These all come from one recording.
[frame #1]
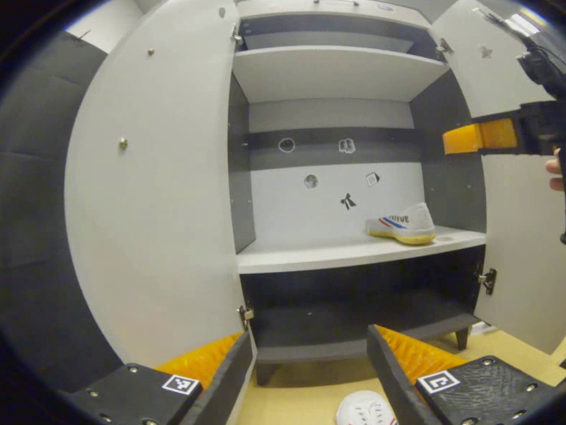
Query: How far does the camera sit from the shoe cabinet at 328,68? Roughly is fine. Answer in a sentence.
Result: In camera coordinates, the shoe cabinet at 328,68 has a depth of 41 cm.
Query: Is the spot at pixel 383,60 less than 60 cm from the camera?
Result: yes
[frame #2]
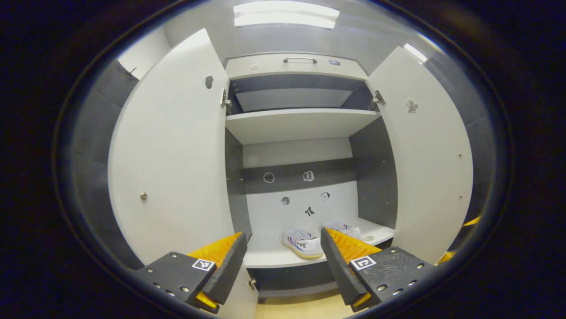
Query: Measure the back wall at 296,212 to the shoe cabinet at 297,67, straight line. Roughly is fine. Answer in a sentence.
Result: The back wall at 296,212 and the shoe cabinet at 297,67 sit about 67 cm from each other.
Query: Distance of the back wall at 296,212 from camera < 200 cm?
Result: yes
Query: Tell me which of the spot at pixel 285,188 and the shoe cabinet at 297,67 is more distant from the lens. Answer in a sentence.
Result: In this photo, of the spot at pixel 285,188 and the shoe cabinet at 297,67, the more distant one is the spot at pixel 285,188.
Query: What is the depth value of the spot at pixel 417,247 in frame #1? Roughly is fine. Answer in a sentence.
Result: Looking through the camera, the spot at pixel 417,247 in frame #1 is about 31 cm away.
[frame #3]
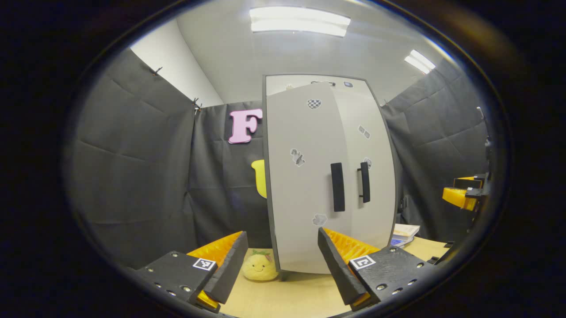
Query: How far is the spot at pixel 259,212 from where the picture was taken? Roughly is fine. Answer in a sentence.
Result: The camera is separated from the spot at pixel 259,212 by 95 cm.
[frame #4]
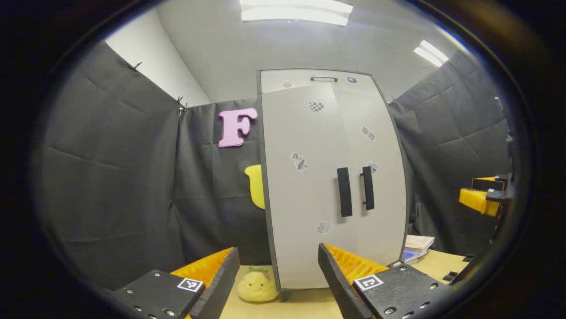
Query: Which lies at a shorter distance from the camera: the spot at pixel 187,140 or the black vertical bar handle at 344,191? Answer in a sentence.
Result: Of the spot at pixel 187,140 and the black vertical bar handle at 344,191, the one in front from the camera's view is the black vertical bar handle at 344,191.
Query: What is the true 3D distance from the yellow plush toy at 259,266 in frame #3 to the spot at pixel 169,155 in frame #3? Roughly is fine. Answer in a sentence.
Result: The distance from the yellow plush toy at 259,266 in frame #3 to the spot at pixel 169,155 in frame #3 is 97 cm.
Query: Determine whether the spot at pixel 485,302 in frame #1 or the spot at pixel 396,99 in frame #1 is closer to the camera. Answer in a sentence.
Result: The nearer to the camera, of the spot at pixel 485,302 in frame #1 and the spot at pixel 396,99 in frame #1, is the spot at pixel 485,302 in frame #1.
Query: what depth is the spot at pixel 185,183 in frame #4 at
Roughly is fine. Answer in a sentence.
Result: The depth at the spot at pixel 185,183 in frame #4 is 94 cm.
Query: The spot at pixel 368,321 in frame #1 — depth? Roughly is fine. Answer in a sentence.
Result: The spot at pixel 368,321 in frame #1 is at a depth of 42 cm.
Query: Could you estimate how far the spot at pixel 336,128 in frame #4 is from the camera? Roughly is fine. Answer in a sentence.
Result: The spot at pixel 336,128 in frame #4 appears at a camera distance of 54 cm.
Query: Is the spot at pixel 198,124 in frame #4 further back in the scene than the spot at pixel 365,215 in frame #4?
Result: yes
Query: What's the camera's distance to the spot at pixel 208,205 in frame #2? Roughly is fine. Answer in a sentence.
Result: Along the camera's viewing axis, the spot at pixel 208,205 in frame #2 is 23 cm out.
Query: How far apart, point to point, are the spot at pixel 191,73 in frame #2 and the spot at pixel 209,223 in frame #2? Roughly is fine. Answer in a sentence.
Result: Between the spot at pixel 191,73 in frame #2 and the spot at pixel 209,223 in frame #2, the distance is 31 cm.
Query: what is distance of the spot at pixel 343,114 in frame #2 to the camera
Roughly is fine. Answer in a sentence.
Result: The depth of the spot at pixel 343,114 in frame #2 is 40 cm.
